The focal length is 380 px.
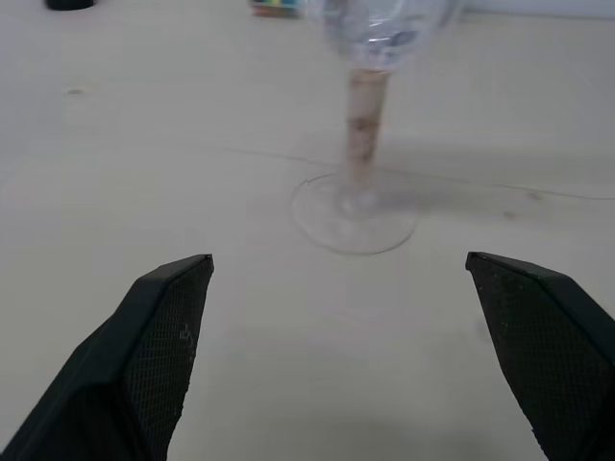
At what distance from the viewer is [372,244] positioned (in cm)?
20.1

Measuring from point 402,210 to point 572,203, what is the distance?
0.108 meters

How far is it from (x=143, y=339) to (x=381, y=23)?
147 millimetres

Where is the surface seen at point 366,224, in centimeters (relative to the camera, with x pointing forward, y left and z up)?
(21.2, -3.6, 0.3)

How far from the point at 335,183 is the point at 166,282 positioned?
0.175 metres

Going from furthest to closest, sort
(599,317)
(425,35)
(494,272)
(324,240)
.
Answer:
(324,240), (425,35), (494,272), (599,317)

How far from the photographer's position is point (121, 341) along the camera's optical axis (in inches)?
2.38

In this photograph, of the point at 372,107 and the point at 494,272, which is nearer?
the point at 494,272

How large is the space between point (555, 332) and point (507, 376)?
0.80 inches

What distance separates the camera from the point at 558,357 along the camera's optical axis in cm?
6.7

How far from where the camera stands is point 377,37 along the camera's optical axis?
0.503 feet

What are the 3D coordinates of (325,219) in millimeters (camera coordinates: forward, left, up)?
(215, -13, 6)

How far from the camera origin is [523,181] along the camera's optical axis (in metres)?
0.242

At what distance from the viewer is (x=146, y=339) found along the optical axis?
62 millimetres

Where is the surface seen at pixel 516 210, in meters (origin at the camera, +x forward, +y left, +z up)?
(0.222, -0.127, 0.011)

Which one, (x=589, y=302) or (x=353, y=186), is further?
(x=353, y=186)

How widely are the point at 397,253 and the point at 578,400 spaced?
5.30 inches

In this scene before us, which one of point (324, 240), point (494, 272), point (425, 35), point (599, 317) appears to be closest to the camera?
point (599, 317)

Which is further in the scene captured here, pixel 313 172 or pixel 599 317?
pixel 313 172

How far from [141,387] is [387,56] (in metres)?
0.152

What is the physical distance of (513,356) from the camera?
0.080m

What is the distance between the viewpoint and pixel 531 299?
0.245ft

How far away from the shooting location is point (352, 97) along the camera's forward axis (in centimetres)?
17.4
